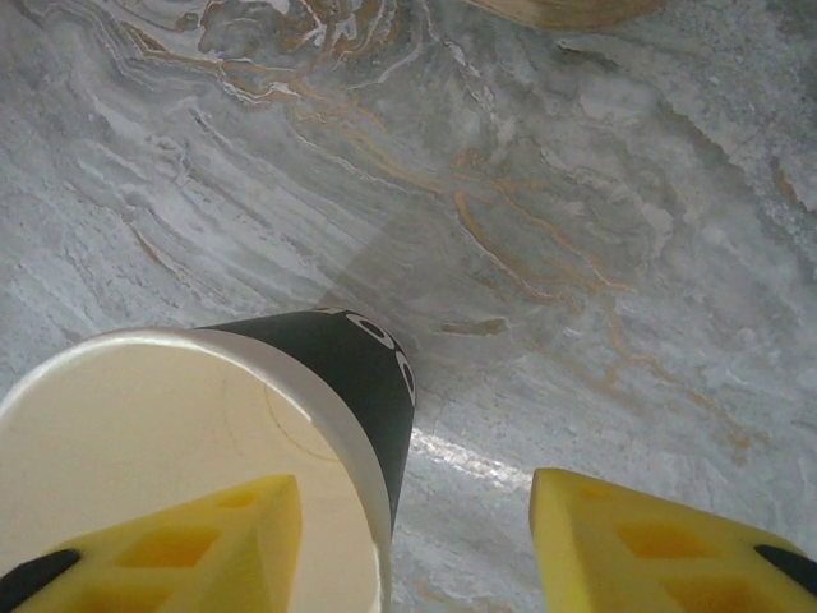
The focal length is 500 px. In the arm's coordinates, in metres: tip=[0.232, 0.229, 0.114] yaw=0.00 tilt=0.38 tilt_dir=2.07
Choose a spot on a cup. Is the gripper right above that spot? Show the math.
Cup: at (335, 370)
Where the gripper would land: (463, 370)
Error right in the image ~ -0.021 m
Error up in the image ~ 0.019 m
Image right, in the arm's axes = (cos(yaw), sin(yaw)) = (cos(0.00), sin(0.00)) = (1.000, 0.000)
Image up, in the arm's axes = (-sin(yaw), cos(yaw)) = (0.000, 1.000)
Move = error right * image right + error up * image up = -0.021 * (1.000, 0.000) + 0.019 * (0.000, 1.000) = (-0.021, 0.019) m
Goal = tip + move = (0.232, 0.229) + (-0.021, 0.019) = (0.211, 0.248) m
Distance to move = sqrt((-0.021)**2 + 0.019**2) = 0.028 m
Lined up (within 0.02 m)? 0.028 >= 0.02, so no
